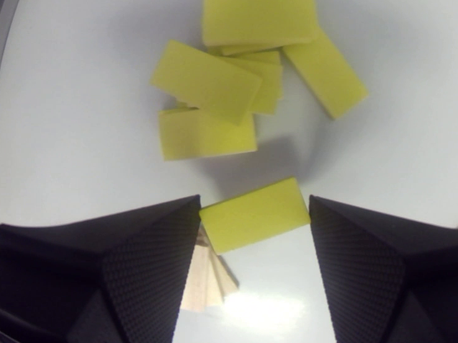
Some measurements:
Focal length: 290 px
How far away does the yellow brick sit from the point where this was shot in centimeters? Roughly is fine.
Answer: 13 cm.
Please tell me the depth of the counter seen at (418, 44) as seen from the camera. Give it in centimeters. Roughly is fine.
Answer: 13 cm.
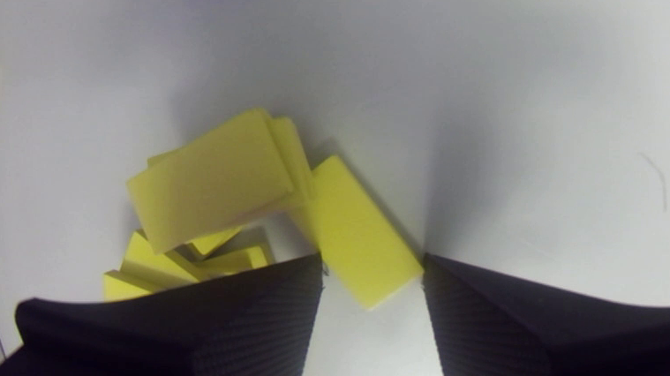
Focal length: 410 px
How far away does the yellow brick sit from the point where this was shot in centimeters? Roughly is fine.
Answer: 11 cm.
